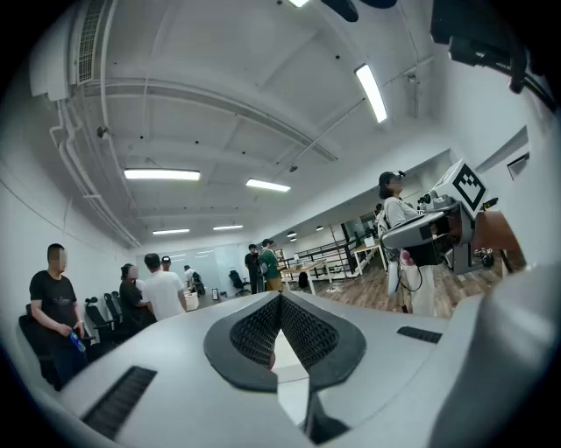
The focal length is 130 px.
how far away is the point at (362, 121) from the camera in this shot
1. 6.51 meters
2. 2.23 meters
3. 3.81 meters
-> 2
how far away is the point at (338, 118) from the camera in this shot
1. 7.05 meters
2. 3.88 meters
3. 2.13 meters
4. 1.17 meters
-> 3
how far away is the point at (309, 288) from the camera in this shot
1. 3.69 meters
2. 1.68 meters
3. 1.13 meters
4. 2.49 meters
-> 1
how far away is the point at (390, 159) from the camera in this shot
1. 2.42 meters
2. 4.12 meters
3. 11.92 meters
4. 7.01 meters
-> 1
